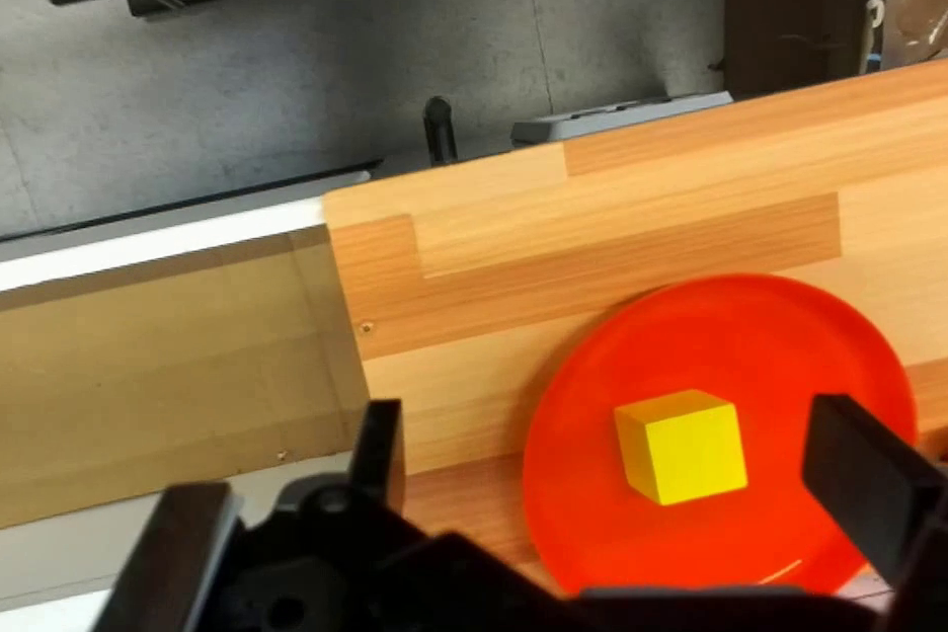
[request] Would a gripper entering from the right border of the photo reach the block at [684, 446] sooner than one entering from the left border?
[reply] Yes.
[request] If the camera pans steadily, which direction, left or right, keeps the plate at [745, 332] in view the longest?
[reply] Right.
